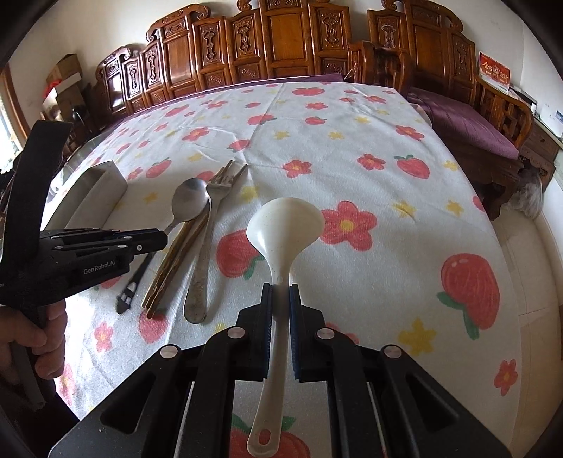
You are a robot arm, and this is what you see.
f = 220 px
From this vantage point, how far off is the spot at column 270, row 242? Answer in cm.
The camera is 12.8 cm from the spot at column 270, row 242.

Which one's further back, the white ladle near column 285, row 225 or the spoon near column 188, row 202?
The spoon lies farther out.

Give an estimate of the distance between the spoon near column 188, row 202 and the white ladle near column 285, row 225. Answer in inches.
Roughly 5.2 in in a straight line.

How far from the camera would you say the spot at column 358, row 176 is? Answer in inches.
The camera is 9.0 in from the spot at column 358, row 176.

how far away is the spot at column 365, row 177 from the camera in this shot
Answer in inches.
It's about 8.9 in away.

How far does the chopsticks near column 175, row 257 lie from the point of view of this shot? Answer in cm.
The camera is 19.2 cm from the chopsticks near column 175, row 257.

